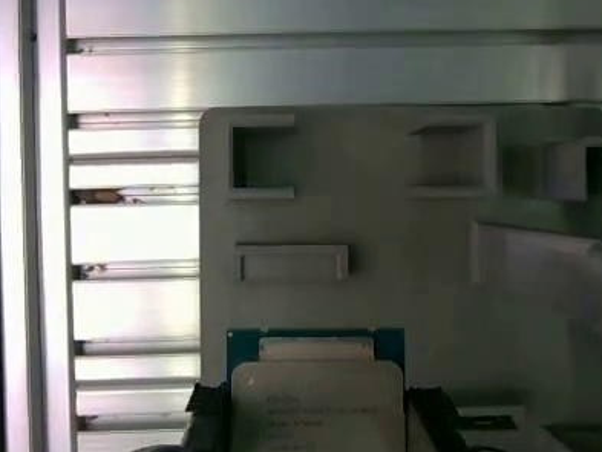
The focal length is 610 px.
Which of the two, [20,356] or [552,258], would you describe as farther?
[20,356]

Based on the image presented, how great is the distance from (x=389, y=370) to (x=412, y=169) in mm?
184

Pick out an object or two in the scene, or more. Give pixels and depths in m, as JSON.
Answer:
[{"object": "grey plastic fixture", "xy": [405, 219], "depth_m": 0.319}, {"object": "table edge rail", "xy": [29, 143], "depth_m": 0.312}, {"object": "cpu", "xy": [316, 438], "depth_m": 0.146}]

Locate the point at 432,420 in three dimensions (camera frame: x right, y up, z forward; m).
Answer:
(0.028, -0.042, 0.134)

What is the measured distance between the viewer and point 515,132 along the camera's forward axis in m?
0.321

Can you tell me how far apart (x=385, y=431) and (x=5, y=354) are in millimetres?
244

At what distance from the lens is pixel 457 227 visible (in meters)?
0.321

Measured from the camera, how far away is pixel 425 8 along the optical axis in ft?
1.043

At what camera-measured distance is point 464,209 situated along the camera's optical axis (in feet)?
1.051

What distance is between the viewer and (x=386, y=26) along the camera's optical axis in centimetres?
31.8

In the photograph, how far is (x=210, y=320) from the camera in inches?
12.41

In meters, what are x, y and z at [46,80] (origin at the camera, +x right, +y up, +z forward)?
(-0.134, 0.076, 0.309)

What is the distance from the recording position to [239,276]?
0.302m

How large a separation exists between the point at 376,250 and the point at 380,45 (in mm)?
109

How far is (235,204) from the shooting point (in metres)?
0.313

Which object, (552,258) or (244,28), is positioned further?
(244,28)

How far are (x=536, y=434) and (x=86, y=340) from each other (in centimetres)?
24.2
